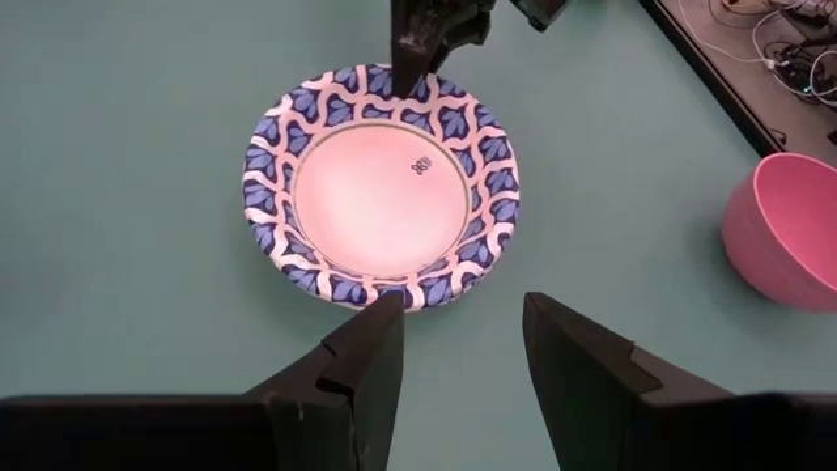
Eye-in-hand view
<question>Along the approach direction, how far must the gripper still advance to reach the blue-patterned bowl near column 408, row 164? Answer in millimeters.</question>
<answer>236 mm.</answer>
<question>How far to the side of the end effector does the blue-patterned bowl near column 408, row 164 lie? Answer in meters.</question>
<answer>Left by 0.025 m.</answer>
